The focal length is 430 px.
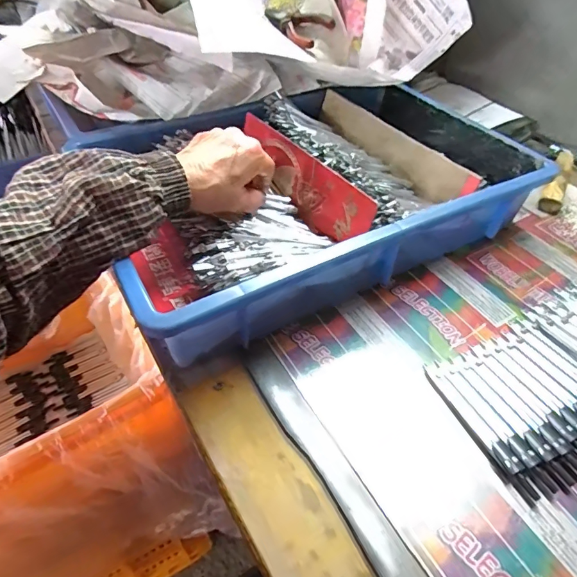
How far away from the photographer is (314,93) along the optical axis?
0.548 meters

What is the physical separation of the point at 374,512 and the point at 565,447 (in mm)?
146

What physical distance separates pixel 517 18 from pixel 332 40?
0.279m

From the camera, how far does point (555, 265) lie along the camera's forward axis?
448mm

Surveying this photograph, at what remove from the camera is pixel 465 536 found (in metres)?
0.267

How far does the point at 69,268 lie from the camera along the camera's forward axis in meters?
0.308

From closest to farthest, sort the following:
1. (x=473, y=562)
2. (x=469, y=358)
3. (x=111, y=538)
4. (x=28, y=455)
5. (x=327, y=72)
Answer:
(x=473, y=562), (x=469, y=358), (x=28, y=455), (x=327, y=72), (x=111, y=538)

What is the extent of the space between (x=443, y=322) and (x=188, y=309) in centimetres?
23.2

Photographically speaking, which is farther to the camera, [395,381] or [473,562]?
[395,381]

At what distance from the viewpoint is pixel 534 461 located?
0.959 ft

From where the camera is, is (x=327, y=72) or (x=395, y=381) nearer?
(x=395, y=381)

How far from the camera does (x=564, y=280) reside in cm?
42.8

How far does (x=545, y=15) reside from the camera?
1.965 feet

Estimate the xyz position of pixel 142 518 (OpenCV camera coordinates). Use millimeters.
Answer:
(-203, 321, 596)

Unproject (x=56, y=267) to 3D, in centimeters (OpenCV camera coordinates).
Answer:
(-16.3, -1.5, 30.2)

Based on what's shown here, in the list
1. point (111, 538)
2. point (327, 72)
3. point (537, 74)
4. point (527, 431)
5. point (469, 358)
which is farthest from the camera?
point (537, 74)

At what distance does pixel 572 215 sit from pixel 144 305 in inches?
19.38

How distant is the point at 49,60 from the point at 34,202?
26.9 cm

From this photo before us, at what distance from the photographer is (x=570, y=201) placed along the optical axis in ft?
1.718

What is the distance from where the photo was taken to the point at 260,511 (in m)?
0.273

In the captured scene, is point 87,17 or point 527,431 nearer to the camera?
point 527,431

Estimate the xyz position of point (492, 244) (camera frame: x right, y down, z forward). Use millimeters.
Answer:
(221, -48, 465)

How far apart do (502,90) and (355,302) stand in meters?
0.492
